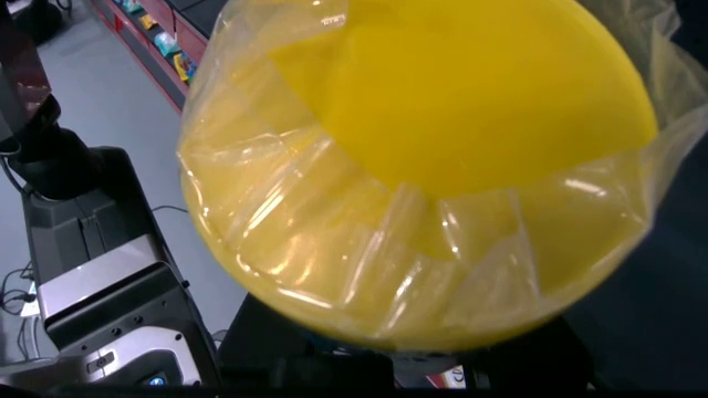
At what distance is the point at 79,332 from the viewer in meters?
0.414

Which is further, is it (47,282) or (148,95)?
(148,95)

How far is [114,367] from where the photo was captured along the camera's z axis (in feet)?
1.277

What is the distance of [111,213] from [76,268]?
8.1cm

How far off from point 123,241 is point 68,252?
0.063 m

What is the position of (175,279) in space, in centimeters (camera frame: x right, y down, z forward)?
(-22.2, 10.0, 45.6)

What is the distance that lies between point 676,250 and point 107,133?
2024mm

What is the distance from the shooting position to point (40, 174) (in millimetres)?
454

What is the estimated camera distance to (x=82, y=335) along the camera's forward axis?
0.415m

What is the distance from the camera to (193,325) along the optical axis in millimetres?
422

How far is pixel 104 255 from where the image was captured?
1.498 feet

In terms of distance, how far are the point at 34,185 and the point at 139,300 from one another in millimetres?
209

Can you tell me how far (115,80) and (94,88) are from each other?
107 millimetres

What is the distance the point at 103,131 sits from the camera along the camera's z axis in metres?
1.706

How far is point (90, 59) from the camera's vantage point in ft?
6.412

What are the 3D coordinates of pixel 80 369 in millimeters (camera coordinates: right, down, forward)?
(-290, 182, 386)

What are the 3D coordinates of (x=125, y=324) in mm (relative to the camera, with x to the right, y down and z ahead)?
(-265, 147, 424)

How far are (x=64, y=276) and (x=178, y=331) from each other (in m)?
0.160

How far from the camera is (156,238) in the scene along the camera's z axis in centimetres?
48.8
